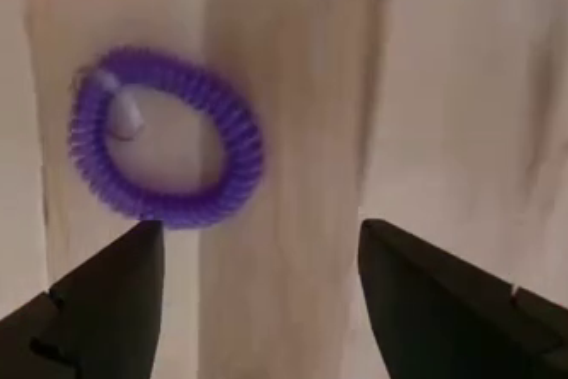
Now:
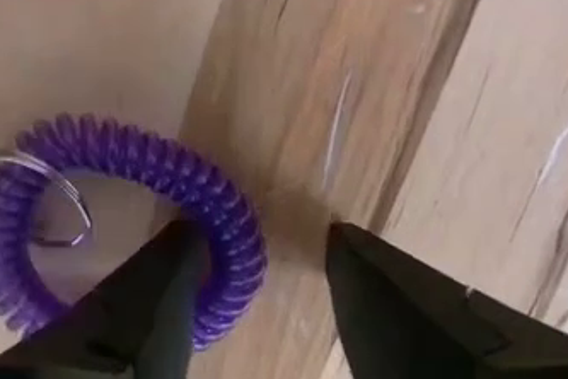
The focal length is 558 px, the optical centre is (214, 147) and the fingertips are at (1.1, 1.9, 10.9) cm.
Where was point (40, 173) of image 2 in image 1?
[107, 91]
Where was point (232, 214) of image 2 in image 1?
[238, 121]
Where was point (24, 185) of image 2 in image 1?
[98, 100]
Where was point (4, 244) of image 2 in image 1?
[90, 142]
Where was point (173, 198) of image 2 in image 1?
[196, 107]
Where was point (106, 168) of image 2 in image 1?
[153, 85]
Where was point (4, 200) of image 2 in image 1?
[86, 112]
